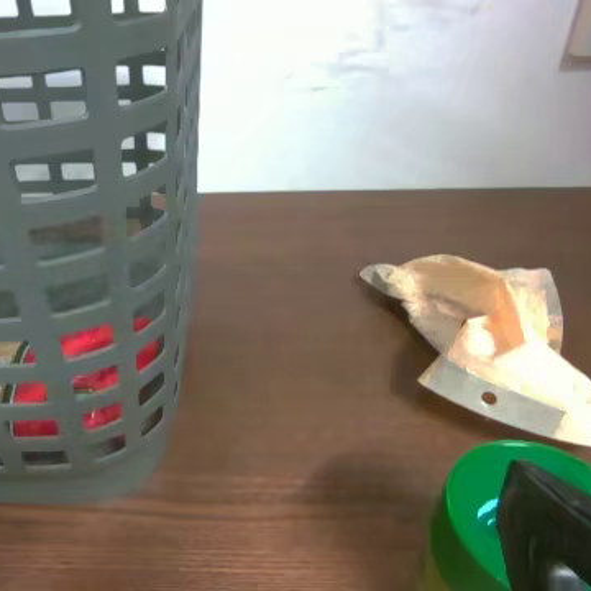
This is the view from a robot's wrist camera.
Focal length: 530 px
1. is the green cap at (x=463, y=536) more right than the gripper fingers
yep
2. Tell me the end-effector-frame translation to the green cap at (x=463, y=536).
right 7.6 cm; down 6.9 cm; forward 5.0 cm
